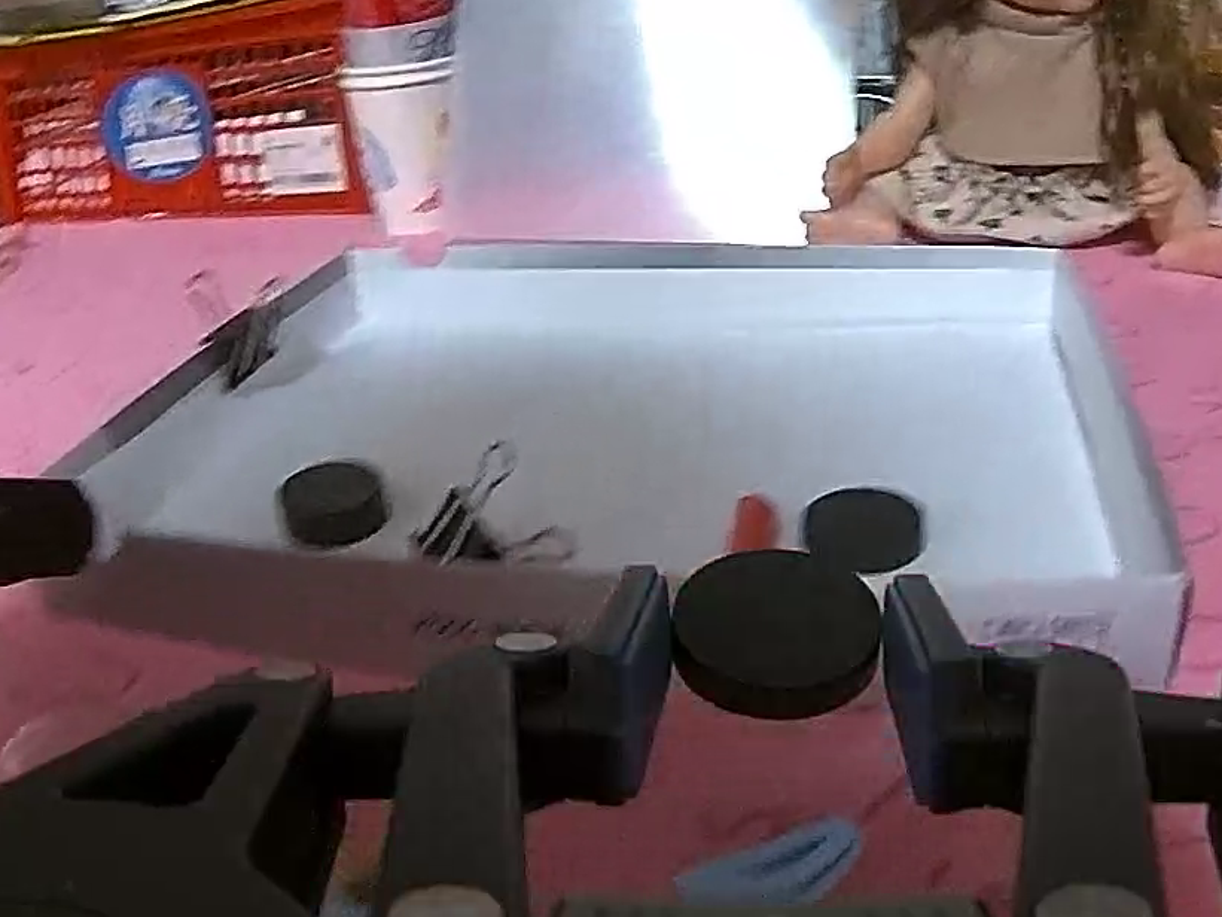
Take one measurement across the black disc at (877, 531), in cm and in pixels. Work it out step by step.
True size ~ 3.2 cm
Edge pixels: (801, 531), (923, 531)
Size in the image = 923 - 801 = 122 px
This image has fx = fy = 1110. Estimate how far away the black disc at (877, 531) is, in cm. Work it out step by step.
Depth = focal length * true size / size in the image = 1110 * 3.2 / 122 = 29.1 cm
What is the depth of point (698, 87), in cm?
58.5
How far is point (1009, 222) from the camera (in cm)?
53.3
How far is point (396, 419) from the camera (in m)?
0.37
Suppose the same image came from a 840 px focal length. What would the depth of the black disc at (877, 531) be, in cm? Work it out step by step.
Depth = focal length * true size / size in the image = 840 * 3.2 / 122 = 22.0 cm
